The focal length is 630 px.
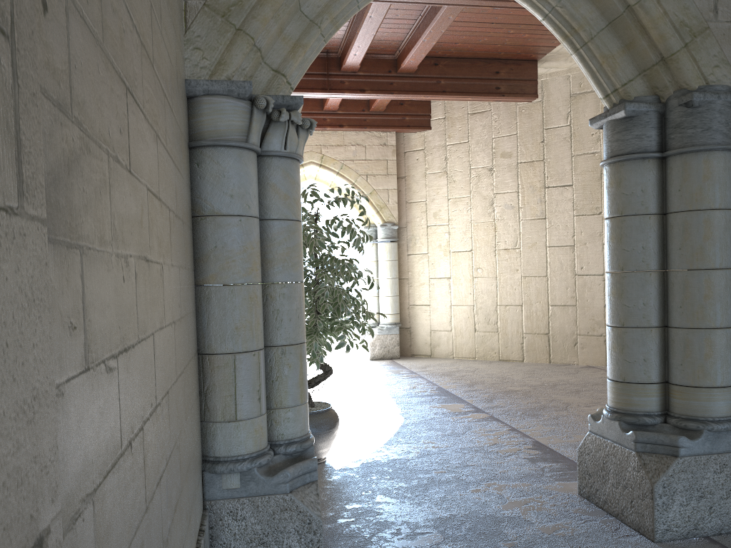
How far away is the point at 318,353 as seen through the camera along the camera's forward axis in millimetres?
3522

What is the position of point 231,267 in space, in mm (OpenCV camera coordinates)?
(-450, -119, 2126)

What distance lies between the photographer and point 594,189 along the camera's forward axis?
701 cm

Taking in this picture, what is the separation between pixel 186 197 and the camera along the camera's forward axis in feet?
6.48

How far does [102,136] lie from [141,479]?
53 centimetres

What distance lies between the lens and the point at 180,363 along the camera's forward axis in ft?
5.35

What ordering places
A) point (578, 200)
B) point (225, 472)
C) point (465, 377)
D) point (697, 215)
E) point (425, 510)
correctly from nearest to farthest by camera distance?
point (225, 472) → point (697, 215) → point (425, 510) → point (465, 377) → point (578, 200)

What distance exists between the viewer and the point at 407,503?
9.74ft

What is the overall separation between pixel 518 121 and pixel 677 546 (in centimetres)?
592

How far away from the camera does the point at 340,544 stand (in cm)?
254

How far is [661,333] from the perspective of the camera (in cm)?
261

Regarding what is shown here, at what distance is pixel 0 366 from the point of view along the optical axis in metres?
0.45

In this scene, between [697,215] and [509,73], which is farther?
[509,73]

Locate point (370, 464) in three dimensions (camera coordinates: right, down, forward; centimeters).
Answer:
(3, 92, 361)

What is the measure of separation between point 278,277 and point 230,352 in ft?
1.13

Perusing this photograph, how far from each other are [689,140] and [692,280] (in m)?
0.55

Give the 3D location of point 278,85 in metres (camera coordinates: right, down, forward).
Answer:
(-0.32, -0.80, 2.31)

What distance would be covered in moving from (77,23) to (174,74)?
3.63 feet

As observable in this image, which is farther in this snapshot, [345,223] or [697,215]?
[345,223]

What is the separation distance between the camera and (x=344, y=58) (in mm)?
6075

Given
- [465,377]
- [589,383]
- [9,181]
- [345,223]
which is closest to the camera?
[9,181]

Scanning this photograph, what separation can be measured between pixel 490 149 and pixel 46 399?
7.59 m

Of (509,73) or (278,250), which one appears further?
(509,73)
